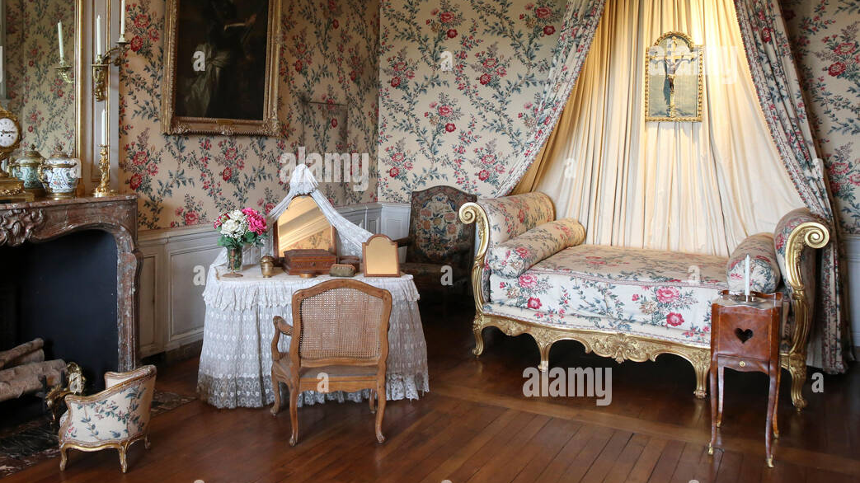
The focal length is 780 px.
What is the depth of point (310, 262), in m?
4.49
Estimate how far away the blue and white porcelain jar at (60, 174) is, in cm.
412.5
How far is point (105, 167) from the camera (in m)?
4.40
